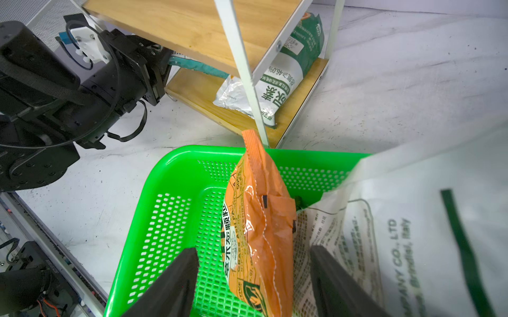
Can you tell me the distance from the gripper's fingers to the orange bag @ (x=255, y=219)?
A. 4.8 centimetres
B. 2.7 centimetres
A
